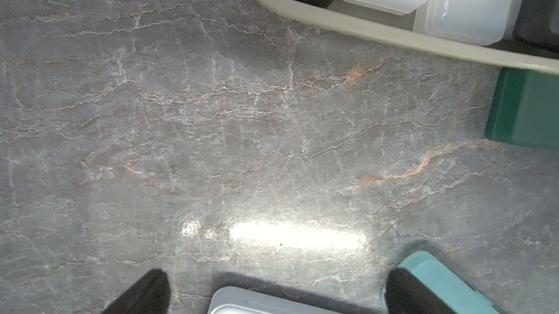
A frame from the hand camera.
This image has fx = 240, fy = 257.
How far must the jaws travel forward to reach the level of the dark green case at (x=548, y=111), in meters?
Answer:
0.149 meters in the pointing direction.
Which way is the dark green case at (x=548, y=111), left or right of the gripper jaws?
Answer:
I'd say right.
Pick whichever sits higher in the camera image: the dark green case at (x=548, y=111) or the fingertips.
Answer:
The dark green case at (x=548, y=111) is higher in the camera image.
